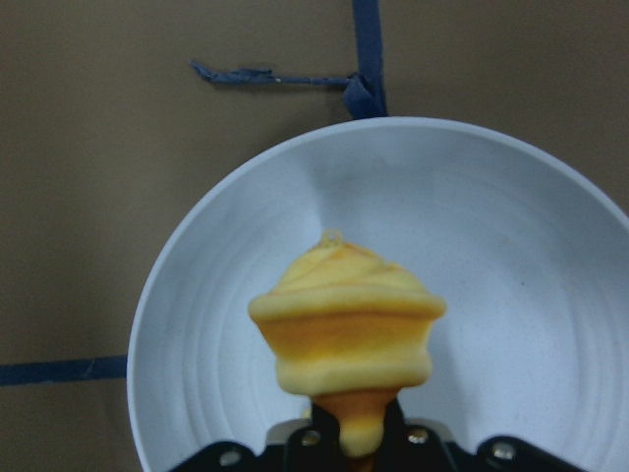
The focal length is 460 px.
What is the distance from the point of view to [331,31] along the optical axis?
0.577ft

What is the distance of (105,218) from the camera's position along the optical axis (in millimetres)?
196

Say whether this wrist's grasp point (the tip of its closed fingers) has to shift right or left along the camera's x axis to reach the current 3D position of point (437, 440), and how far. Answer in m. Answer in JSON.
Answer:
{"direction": "right", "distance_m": 0.018}

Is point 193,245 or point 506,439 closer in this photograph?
point 506,439

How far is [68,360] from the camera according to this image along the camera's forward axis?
20.5 cm

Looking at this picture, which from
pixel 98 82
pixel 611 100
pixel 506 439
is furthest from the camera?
pixel 98 82

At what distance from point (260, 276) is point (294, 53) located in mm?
89

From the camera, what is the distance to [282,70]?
180mm

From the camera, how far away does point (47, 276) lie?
0.202 meters

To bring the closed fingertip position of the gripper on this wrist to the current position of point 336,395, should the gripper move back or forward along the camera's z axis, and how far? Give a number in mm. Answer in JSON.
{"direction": "back", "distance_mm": 36}

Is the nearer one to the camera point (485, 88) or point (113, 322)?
point (485, 88)

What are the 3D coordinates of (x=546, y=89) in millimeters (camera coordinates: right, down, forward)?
(86, -54, 170)

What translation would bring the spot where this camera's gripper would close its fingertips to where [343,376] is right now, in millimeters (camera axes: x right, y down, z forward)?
(-5, -20, -37)

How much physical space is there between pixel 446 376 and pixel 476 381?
12mm

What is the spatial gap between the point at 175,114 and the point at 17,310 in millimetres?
115

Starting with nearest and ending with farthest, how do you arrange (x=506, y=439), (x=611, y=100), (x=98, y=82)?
(x=506, y=439) < (x=611, y=100) < (x=98, y=82)

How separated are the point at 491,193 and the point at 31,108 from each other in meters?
0.191

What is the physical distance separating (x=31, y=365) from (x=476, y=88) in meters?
0.225

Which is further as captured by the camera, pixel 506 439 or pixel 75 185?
pixel 75 185

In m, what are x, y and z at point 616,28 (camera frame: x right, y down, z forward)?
(0.109, -0.076, 0.165)

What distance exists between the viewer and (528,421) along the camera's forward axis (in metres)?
0.182

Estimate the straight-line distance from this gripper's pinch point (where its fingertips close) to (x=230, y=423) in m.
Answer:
0.061

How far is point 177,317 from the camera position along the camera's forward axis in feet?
0.587

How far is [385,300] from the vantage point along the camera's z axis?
0.126 m

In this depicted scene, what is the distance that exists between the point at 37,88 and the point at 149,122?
0.170 ft

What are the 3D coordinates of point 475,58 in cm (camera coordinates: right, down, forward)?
(5.9, -6.7, 17.1)

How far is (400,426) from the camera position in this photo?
0.120 meters
